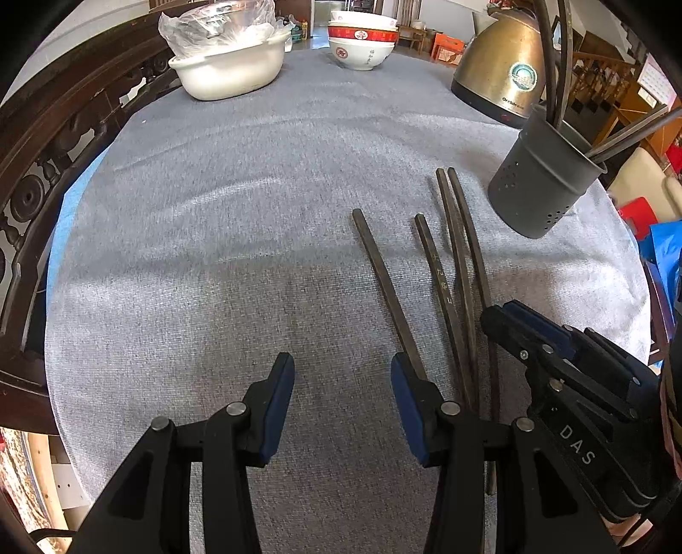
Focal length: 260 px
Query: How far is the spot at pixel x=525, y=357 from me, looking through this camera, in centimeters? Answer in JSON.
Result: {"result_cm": 10.6}
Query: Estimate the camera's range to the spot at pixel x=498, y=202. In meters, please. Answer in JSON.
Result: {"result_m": 0.192}
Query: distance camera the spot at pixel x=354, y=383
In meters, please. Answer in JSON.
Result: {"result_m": 0.135}
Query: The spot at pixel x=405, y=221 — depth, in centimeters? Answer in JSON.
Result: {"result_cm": 18.4}
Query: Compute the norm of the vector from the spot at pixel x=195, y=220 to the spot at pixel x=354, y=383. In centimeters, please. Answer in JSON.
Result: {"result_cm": 16.3}
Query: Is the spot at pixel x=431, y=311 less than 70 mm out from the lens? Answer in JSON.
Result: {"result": false}
